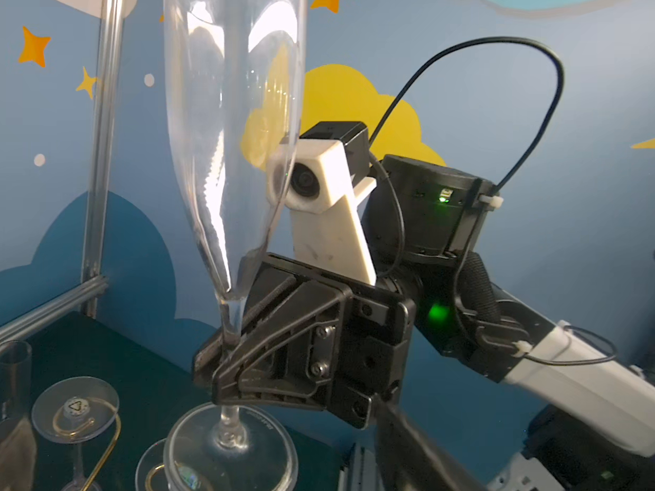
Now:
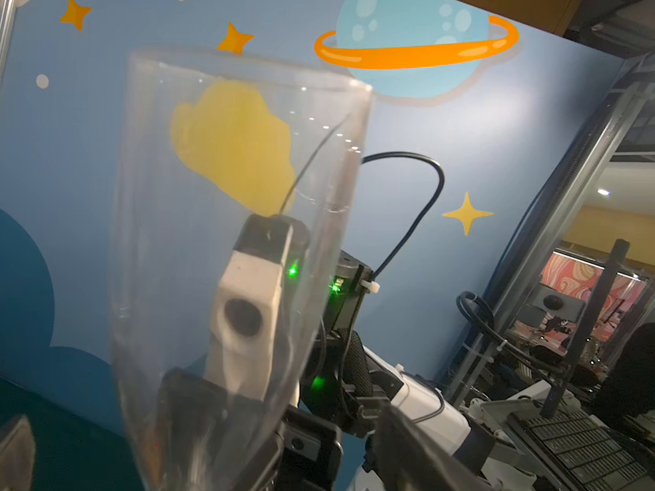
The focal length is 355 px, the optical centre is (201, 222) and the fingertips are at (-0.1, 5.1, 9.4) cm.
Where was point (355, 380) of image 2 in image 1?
[477, 305]
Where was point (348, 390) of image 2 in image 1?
[467, 313]
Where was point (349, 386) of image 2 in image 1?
[471, 311]
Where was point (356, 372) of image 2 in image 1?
[475, 294]
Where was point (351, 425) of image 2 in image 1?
[473, 353]
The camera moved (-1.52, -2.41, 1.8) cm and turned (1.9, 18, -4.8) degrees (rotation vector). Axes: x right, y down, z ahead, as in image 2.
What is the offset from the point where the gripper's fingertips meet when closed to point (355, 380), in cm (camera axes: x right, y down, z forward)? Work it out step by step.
Match in image 1: (477, 305)
Lens distortion: small, but non-square pixels can throw off triangulation
Depth by eye ≈ 26.5 cm
Right of the camera ≈ 11.5 cm
Down from the camera ≈ 10.9 cm
Offset = (right, down, depth) - fingertips = (11.5, 10.9, 26.5) - (-0.1, 5.1, 9.4) = (11.6, 5.8, 17.1) cm
Between the fingers? no
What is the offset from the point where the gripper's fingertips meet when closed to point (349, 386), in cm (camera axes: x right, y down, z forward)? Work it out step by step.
Match in image 1: (471, 311)
Lens distortion: small, but non-square pixels can throw off triangulation
Depth by eye ≈ 26.4 cm
Right of the camera ≈ 11.1 cm
Down from the camera ≈ 11.3 cm
Offset = (right, down, depth) - fingertips = (11.1, 11.3, 26.4) - (-0.1, 5.1, 9.4) = (11.2, 6.2, 17.0) cm
Between the fingers? no
